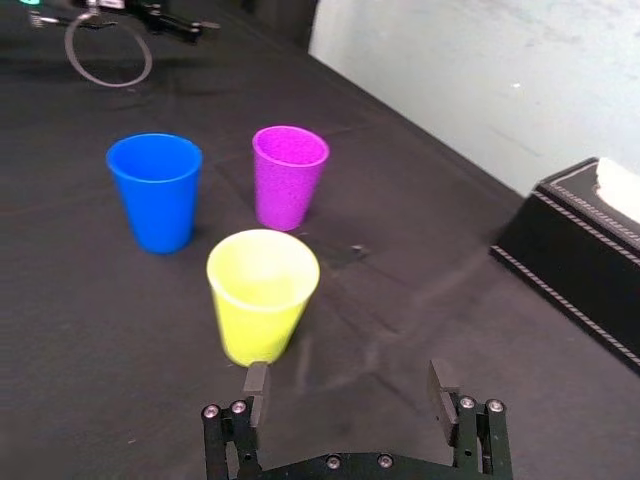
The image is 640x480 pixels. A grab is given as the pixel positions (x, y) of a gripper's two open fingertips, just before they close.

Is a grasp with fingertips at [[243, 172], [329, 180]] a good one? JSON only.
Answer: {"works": true}

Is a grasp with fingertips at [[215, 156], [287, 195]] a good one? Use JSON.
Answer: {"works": false, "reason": "finger_hits_object"}

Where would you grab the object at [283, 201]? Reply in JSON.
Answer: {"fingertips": [[240, 162], [332, 180]]}

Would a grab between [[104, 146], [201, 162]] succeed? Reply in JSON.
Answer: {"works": false, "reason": "slips"}

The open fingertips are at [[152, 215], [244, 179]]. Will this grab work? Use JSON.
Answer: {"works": false, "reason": "finger_hits_object"}

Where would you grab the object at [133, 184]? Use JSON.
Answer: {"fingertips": [[98, 191], [214, 186]]}

